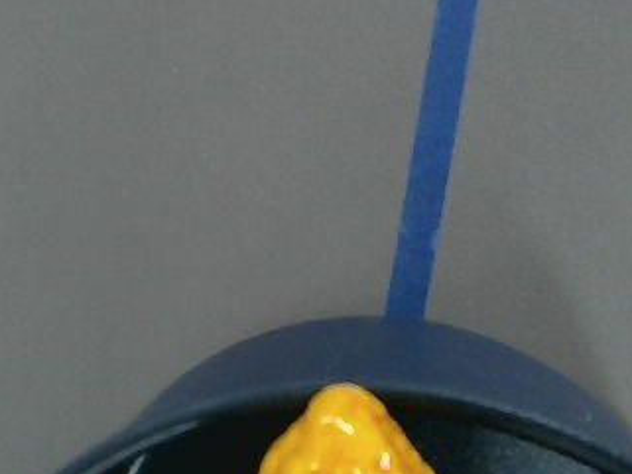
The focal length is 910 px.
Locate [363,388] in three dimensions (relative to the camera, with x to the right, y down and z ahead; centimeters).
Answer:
(0.8, 2.7, 16.5)

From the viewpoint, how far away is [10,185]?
238 mm

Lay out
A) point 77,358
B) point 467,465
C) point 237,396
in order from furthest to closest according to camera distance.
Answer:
1. point 77,358
2. point 467,465
3. point 237,396

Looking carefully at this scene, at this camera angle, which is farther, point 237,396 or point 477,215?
point 477,215

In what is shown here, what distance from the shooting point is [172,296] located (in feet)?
0.78

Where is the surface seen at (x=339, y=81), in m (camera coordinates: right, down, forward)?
(0.006, -0.039, 0.226)

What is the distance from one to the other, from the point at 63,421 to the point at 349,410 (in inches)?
4.51

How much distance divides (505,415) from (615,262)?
0.07 meters

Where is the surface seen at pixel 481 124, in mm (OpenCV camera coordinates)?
(41, -28, 224)

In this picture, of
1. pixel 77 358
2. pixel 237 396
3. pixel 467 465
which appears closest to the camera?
pixel 237 396

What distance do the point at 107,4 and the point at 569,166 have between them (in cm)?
12.3

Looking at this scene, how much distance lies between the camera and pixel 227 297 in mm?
236

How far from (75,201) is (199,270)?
1.48 inches

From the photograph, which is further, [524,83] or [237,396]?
[524,83]

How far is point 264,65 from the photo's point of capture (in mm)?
227

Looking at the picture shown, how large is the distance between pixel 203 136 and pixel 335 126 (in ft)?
0.11

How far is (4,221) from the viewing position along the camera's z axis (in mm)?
239

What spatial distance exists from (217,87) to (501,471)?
0.377 ft

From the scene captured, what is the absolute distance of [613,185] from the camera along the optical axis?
223 mm

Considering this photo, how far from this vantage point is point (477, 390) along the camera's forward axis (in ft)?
0.57

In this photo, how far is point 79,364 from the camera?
242 mm

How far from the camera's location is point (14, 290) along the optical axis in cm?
24.1

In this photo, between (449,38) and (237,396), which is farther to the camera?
(449,38)
